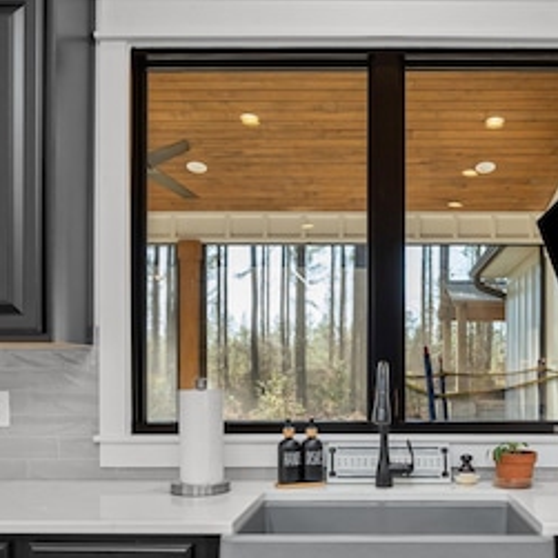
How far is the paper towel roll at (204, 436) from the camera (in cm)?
238.9
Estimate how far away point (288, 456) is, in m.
2.512
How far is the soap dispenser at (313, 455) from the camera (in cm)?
253.1
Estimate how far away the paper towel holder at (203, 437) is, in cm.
236.3
